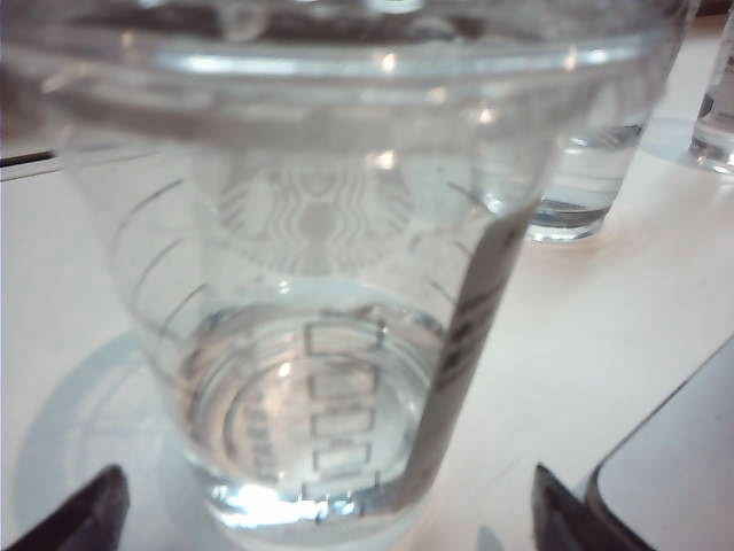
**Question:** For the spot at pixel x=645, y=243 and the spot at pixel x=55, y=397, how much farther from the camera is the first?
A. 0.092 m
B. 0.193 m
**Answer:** A

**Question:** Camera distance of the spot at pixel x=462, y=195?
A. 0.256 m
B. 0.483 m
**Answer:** A

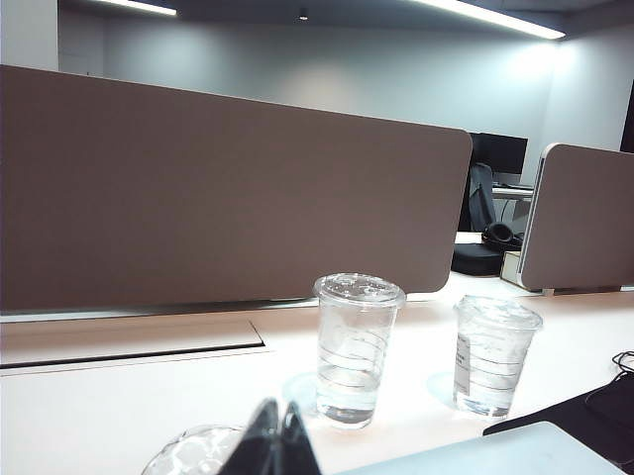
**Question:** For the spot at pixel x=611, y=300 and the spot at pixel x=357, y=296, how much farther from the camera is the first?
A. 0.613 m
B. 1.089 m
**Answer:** A

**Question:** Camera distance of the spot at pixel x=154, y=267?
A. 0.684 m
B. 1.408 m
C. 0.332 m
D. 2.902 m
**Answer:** A

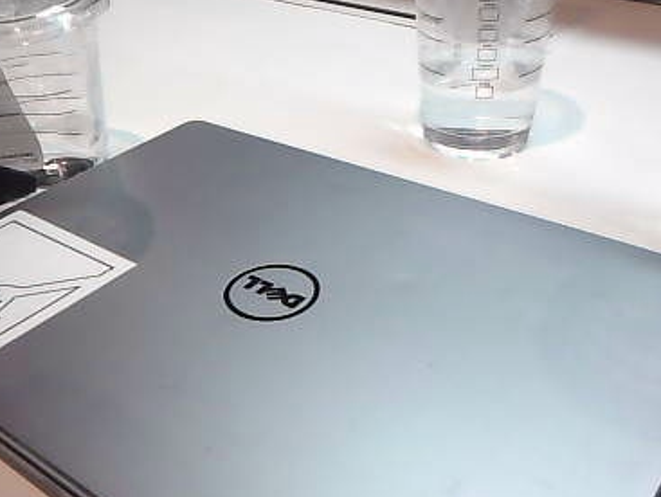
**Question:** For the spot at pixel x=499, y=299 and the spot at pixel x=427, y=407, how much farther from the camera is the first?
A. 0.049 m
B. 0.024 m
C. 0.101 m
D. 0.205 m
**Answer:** A

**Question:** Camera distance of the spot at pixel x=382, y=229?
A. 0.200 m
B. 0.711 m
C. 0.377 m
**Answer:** C

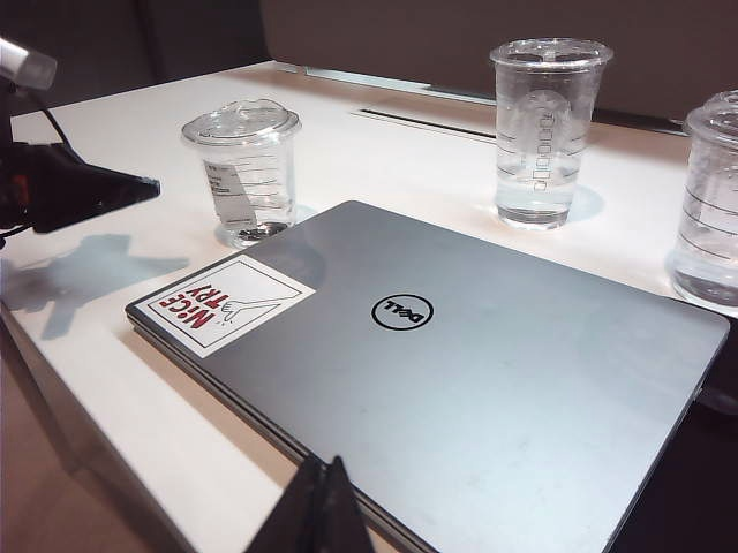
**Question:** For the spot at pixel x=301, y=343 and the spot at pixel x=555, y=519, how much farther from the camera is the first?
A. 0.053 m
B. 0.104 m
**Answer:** B

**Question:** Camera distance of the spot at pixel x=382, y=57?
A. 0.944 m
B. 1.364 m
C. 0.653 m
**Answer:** A

